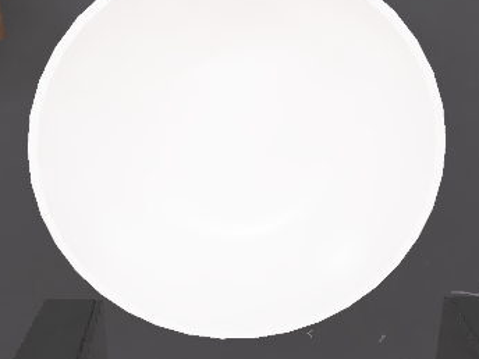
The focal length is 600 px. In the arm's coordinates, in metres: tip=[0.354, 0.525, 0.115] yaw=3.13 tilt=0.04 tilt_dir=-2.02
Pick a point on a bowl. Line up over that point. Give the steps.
Bowl: pixel (237, 142)
Where the gripper would land: (236, 136)
Offset right in the picture ≈ 0.000 m
Offset up in the picture ≈ -0.003 m
Picture right, in the arm's axes = (cos(yaw), sin(yaw)) = (cos(3.13), sin(3.13)) = (-1.000, 0.012)
Picture up, in the arm's axes = (-sin(yaw), cos(yaw)) = (-0.012, -1.000)
Move = offset right * picture right + offset up * picture up = 0.000 * (-1.000, 0.012) + (-0.003) * (-0.012, -1.000) = (0.000, 0.003) m
New position = tip + move = (0.354, 0.525) + (0.000, 0.003) = (0.354, 0.528) m
Distance to move = sqrt(0.000^2 + 0.003^2) = 0.003 m
Lined up before the move (within 0.02 m)? 0.003 < 0.02, so yes
